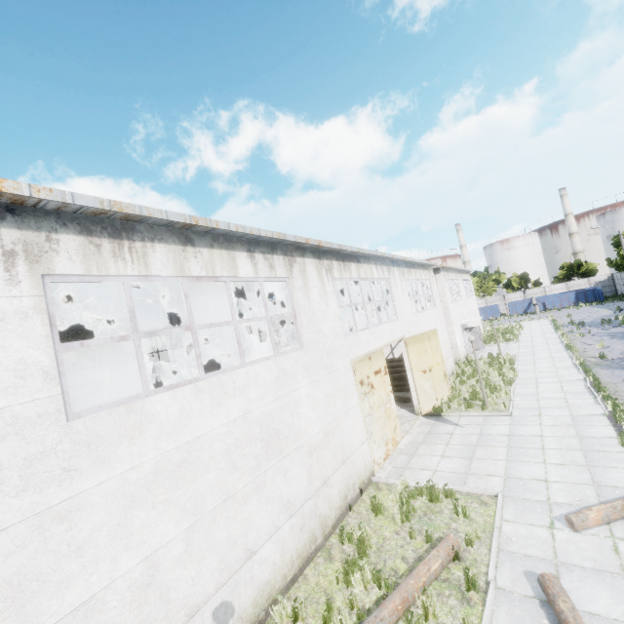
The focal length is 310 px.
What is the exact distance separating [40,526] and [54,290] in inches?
393

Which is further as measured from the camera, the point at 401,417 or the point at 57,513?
the point at 401,417

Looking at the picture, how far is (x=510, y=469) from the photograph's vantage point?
31.0 ft

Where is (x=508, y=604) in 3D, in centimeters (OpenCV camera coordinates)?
(346, 515, 550)

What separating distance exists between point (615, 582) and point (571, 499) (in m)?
2.45

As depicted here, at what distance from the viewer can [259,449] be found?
6.87m

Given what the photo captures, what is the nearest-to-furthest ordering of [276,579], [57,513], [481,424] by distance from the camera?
1. [57,513]
2. [276,579]
3. [481,424]

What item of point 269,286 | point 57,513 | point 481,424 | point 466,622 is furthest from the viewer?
point 269,286

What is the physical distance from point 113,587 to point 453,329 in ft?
83.4

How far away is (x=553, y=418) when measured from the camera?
12.2 metres

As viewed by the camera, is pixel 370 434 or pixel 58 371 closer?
pixel 58 371

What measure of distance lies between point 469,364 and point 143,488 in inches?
933

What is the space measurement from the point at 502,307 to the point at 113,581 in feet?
218

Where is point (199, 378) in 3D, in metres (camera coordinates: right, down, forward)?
(-2.20, 1.30, 6.09)

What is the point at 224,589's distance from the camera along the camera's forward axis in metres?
5.61

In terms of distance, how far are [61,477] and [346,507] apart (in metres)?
7.37

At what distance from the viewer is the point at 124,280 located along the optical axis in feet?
17.4

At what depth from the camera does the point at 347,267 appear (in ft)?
39.5

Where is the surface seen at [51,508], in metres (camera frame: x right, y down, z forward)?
(-3.33, 2.51, 3.98)

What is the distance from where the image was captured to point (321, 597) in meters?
6.44

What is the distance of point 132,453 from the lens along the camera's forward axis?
15.9 ft

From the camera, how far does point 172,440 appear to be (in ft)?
17.6

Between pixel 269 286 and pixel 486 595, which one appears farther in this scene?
pixel 269 286
